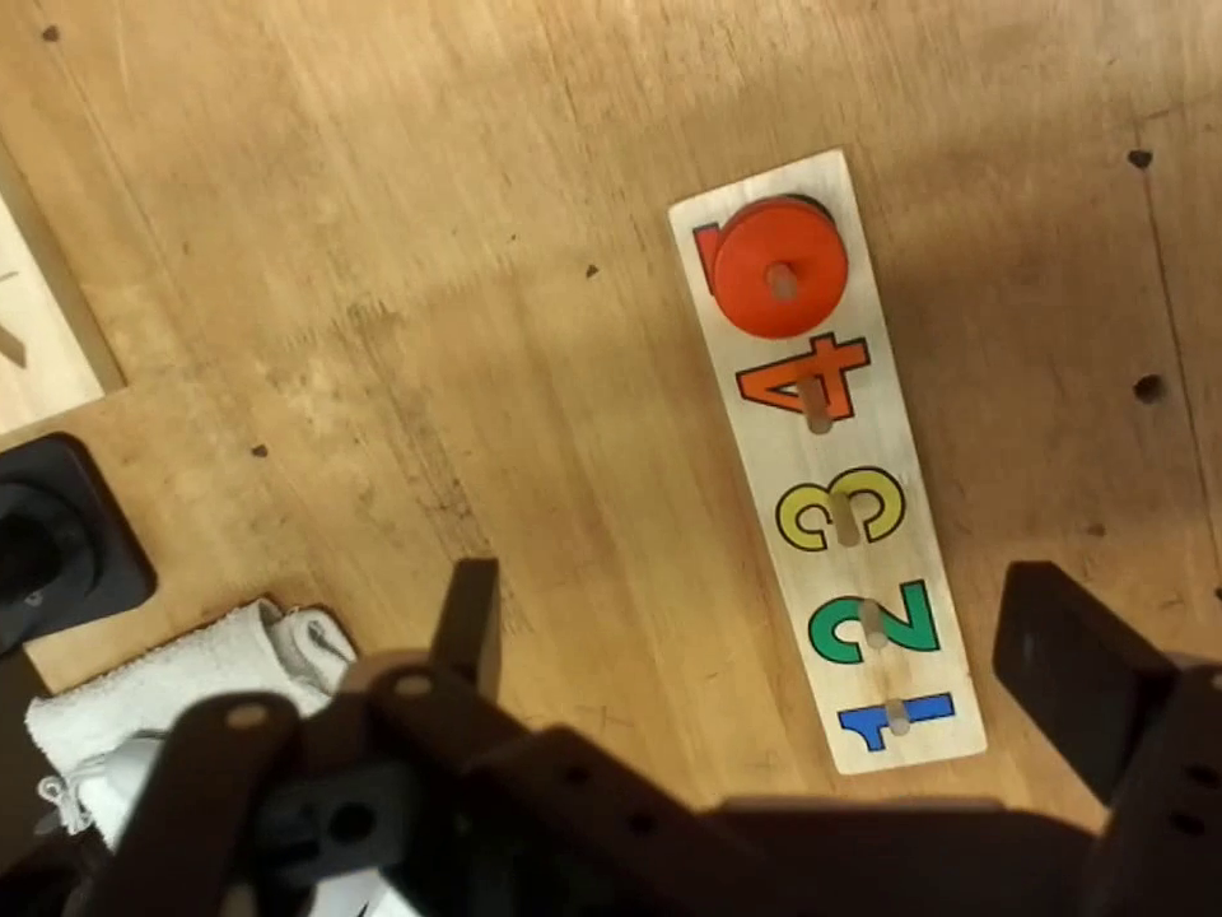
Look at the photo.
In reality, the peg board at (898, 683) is 0.05 m wide.
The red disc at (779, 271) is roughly 0.04 m across.
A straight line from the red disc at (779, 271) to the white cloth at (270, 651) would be 0.24 m long.
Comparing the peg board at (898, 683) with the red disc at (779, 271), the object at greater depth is the peg board.
